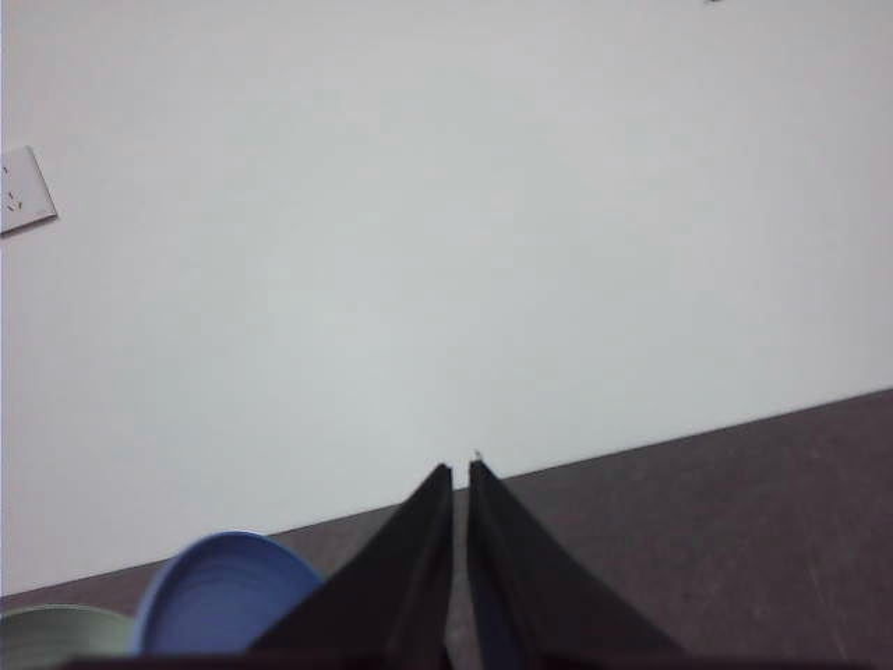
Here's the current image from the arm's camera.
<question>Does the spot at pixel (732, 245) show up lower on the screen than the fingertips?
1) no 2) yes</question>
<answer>1</answer>
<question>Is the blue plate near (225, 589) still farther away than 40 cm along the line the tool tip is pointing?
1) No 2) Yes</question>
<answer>1</answer>
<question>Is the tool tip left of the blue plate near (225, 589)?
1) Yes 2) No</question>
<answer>2</answer>
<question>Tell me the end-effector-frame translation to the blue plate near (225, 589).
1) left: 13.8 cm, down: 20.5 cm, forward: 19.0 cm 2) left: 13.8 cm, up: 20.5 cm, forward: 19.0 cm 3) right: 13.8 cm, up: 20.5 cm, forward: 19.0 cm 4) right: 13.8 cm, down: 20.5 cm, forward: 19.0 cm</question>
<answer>1</answer>
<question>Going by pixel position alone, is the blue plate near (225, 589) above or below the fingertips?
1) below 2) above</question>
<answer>1</answer>
